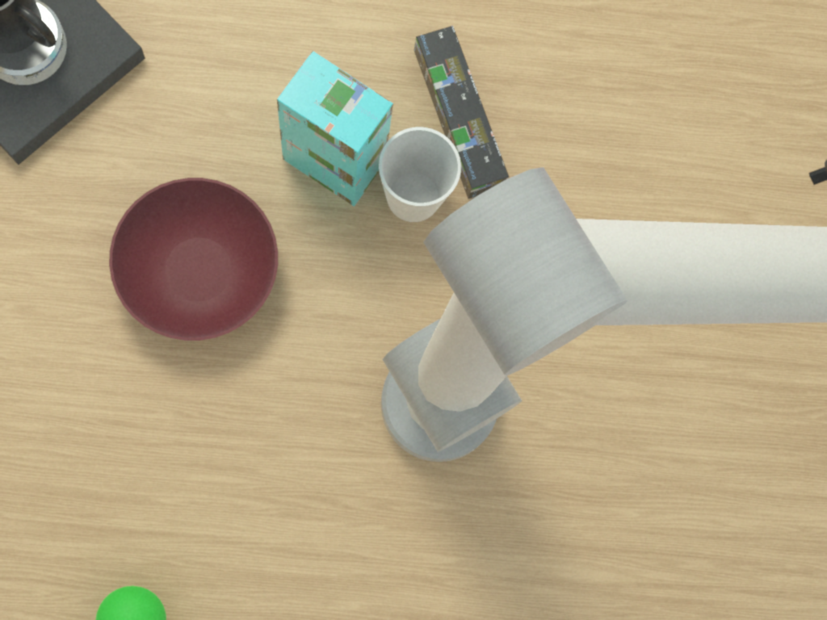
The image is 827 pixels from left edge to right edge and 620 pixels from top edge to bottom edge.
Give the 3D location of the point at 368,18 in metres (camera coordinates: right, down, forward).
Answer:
(-0.048, -0.315, 1.511)

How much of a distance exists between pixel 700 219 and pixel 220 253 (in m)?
0.508

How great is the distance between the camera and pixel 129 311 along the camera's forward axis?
4.519ft

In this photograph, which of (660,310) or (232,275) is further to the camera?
(232,275)

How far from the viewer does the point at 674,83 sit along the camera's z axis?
151.8 centimetres

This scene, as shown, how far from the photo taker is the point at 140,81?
1481 mm

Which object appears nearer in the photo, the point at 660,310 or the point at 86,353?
the point at 660,310

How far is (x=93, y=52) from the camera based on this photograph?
57.17 inches

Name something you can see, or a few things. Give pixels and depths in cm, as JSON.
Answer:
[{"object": "bowl", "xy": [193, 259], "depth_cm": 144.2}, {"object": "cup", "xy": [418, 172], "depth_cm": 147.4}]

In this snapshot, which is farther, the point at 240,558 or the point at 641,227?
the point at 240,558

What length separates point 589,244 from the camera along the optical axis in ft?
2.816

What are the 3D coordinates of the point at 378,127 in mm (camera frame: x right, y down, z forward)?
(-33, -170, 1309)

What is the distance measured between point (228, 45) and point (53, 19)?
18.4cm

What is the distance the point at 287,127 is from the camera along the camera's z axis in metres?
1.356

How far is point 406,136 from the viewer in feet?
4.556

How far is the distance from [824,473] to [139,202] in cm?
75.2

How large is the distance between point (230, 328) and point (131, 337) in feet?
0.375

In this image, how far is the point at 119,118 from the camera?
147.2 cm
